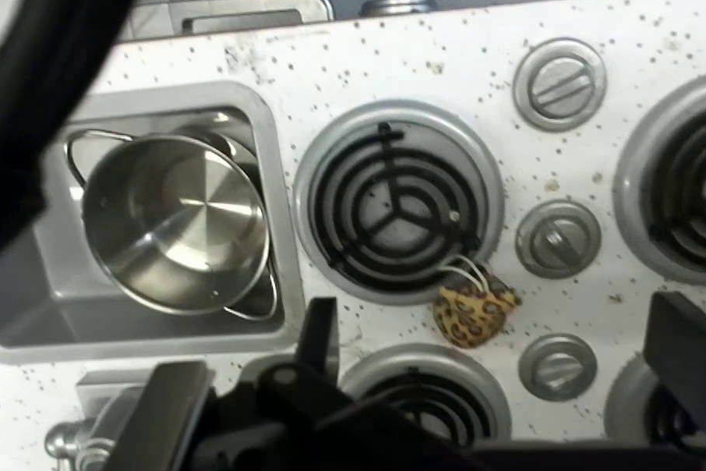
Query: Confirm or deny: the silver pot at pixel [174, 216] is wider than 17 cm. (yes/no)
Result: no
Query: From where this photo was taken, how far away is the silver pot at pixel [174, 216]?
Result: Close to 41.2 cm.
